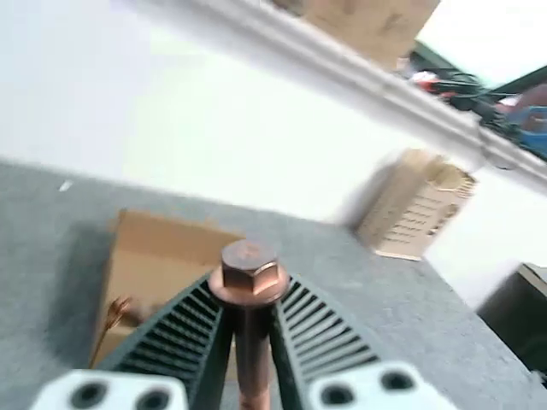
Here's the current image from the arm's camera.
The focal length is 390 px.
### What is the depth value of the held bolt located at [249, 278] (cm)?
~11 centimetres.

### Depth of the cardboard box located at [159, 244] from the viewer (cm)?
~40 centimetres.

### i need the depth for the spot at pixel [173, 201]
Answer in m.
~0.52 metres.

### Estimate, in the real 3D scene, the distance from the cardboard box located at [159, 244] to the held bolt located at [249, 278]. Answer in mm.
~318 millimetres.

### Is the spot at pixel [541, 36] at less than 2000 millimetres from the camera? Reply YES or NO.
YES.

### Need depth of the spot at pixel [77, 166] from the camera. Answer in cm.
~47 centimetres.

